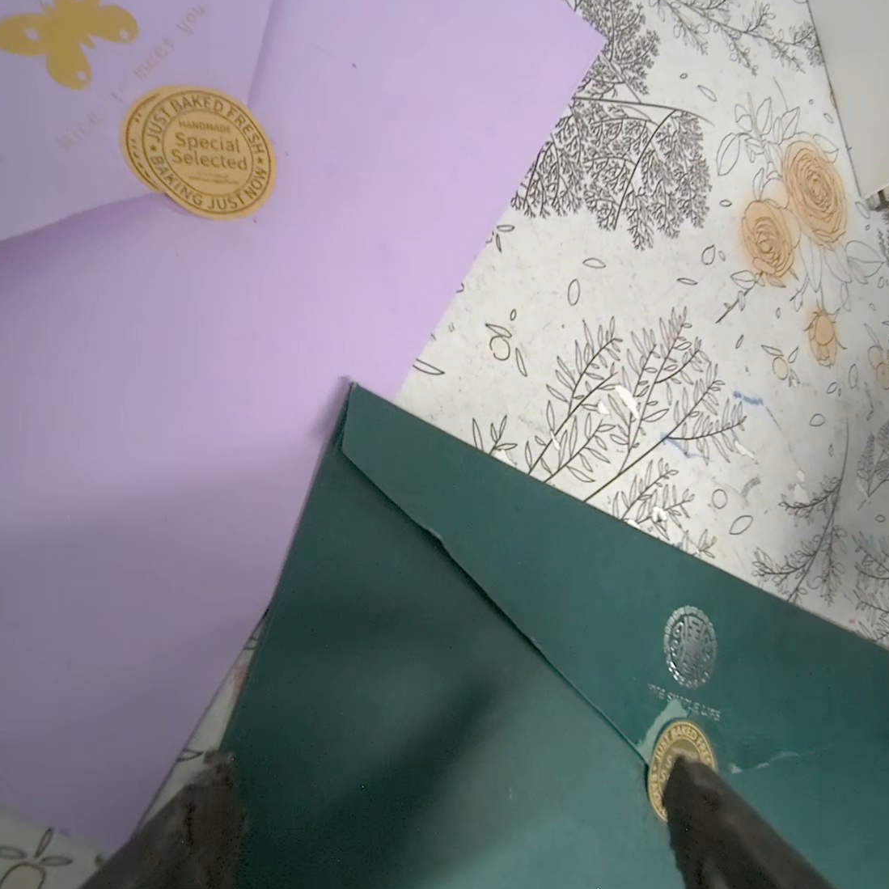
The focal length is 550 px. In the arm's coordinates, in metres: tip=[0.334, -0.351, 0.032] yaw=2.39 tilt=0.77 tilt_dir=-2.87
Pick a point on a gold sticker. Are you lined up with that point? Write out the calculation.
Gold sticker: at (687, 742)
Spot straight below the gripper: (402, 757)
Error right in the picture ≈ 0.081 m
Error up in the picture ≈ -0.008 m (measured in the arm's xy plane; from this camera angle, the point appears above the landing spot)
Picture right, in the arm's axes = (cos(yaw), sin(yaw)) = (cos(2.39), sin(2.39)) = (-0.731, 0.683)
Picture up, in the arm's axes = (-sin(yaw), cos(yaw)) = (-0.683, -0.731)
Move = error right × picture right + error up × picture up = 0.081 × (-0.731, 0.683) + (-0.008) × (-0.683, -0.731) = (-0.054, 0.061) m
Target = tip + move = (0.334, -0.351) + (-0.054, 0.061) = (0.280, -0.290) m
Distance to move = √((-0.054)² + 0.061²) = 0.081 m
Lined up (within 0.02 m)? 0.081 ≥ 0.02, so no
